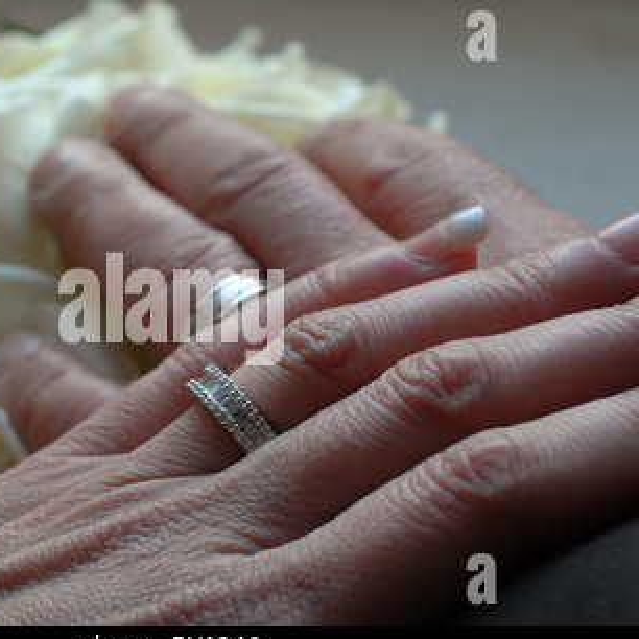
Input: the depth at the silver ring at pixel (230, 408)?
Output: ~350 mm
